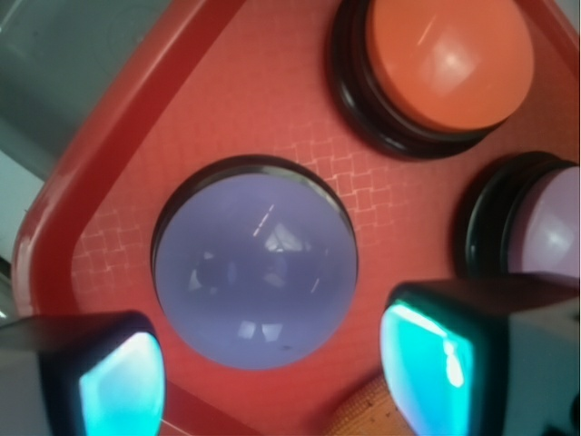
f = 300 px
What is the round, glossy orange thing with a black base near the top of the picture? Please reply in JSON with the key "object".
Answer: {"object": "push button"}
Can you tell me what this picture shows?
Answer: A robot gripper with glowing blue-green fingertips is held over a red tray with several domed push buttons and part of a textured orange object.
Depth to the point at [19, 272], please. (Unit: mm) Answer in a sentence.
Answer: I'd say 111 millimeters.
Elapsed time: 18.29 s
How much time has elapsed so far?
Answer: 18.29 s
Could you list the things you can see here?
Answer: Red tray, domed buttons, gripper fingers, textured orange object
